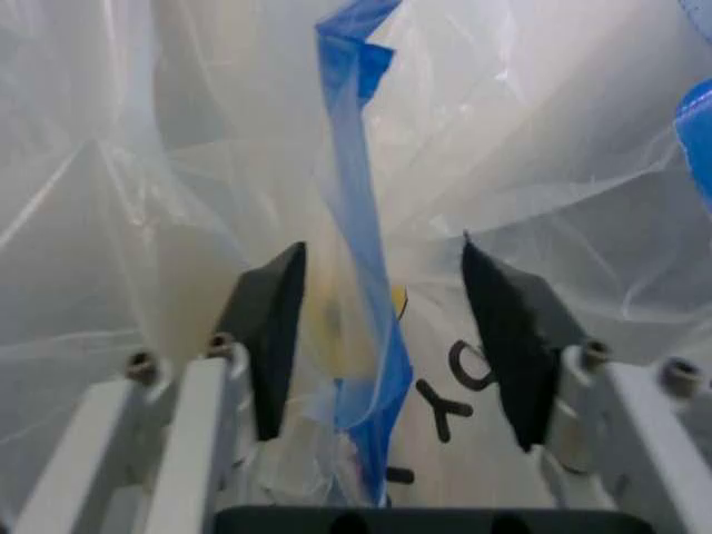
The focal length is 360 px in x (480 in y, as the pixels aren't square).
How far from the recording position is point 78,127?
0.24 meters

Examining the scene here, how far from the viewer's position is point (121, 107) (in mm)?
246

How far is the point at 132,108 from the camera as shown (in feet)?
0.82

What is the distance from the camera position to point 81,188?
269mm

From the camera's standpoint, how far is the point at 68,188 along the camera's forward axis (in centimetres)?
26.4

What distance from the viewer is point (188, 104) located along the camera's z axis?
0.27 m

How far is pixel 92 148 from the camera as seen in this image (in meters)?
0.26
